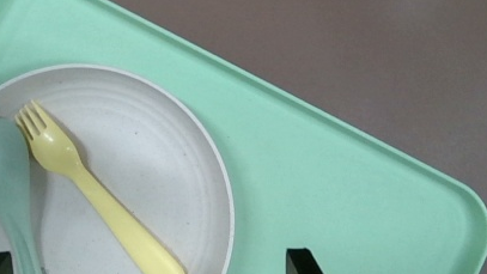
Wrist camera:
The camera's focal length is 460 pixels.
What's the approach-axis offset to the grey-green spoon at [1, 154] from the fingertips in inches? 5.0 in
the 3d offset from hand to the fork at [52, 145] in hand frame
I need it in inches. 2.8 in left / 0.3 in up / 5.4 in forward
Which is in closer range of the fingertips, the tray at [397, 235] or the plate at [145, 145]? the plate
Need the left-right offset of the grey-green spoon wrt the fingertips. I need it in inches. 4.0 in left
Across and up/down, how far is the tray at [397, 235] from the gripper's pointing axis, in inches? 6.3 in right / 2.2 in down
